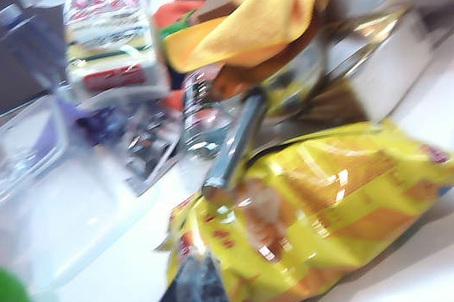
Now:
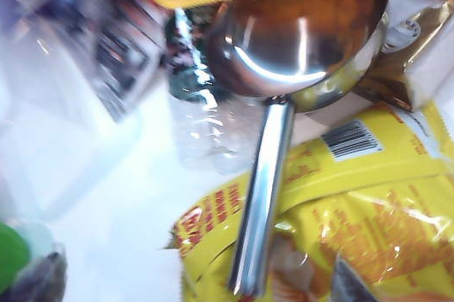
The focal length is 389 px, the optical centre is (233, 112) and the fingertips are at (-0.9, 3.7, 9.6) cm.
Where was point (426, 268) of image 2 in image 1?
[373, 181]
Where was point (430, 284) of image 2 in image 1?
[382, 198]
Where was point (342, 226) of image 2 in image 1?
[301, 163]
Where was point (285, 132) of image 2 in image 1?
[257, 112]
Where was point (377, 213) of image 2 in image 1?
[327, 150]
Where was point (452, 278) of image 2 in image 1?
[401, 189]
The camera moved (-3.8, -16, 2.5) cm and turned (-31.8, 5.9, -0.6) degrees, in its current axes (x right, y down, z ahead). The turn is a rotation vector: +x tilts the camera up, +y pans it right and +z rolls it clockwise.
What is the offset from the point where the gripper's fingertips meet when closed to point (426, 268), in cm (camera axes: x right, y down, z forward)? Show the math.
Match in image 1: (373, 181)
Lens distortion: small
Corrected for the turn = (373, 181) rotated by (31.8, -5.9, 0.6) degrees = (335, -41)
Shift in y = -41 - 268 = -309 px
Pixels from centre = -41 - 112 = -153 px
Depth = (focal length * move down - pixels from centre * move ahead) / shift = (389 * (-16) - (-153) * 2.5) / (-309) = (-6224 - (-382.5)) / (-309) = -5841.5 / (-309) = 18.9 cm
Right of the camera = (x - centre x) * depth / focal length = (426 - 233) * 18.9 / 389 = 9.4 cm
Down from the camera = (y - centre y) * depth / focal length = (268 - 112) * 18.9 / 389 = 7.6 cm
Offset = (right, down, depth) - fingertips = (9.4, 7.6, 18.9) - (-0.9, 3.7, 9.6) = (10.3, 3.9, 9.3) cm
If I closed now, would that point be between the fingertips? no
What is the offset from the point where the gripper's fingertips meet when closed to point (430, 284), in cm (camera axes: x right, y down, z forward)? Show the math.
Match in image 1: (382, 198)
Lens distortion: small
Corrected for the turn = (382, 198) rotated by (31.8, -5.9, 0.6) degrees = (341, -22)
Shift in y = -22 - 284 = -306 px
Pixels from centre = -22 - 112 = -134 px
Depth = (focal length * move down - pixels from centre * move ahead) / shift = (389 * (-16) - (-134) * 2.5) / (-306) = (-6224 - (-335)) / (-306) = -5889 / (-306) = 19.2 cm
Right of the camera = (x - centre x) * depth / focal length = (430 - 233) * 19.2 / 389 = 9.7 cm
Down from the camera = (y - centre y) * depth / focal length = (284 - 112) * 19.2 / 389 = 8.5 cm
Offset = (right, down, depth) - fingertips = (9.7, 8.5, 19.2) - (-0.9, 3.7, 9.6) = (10.6, 4.8, 9.6) cm
If I closed now, would that point be between the fingertips? no
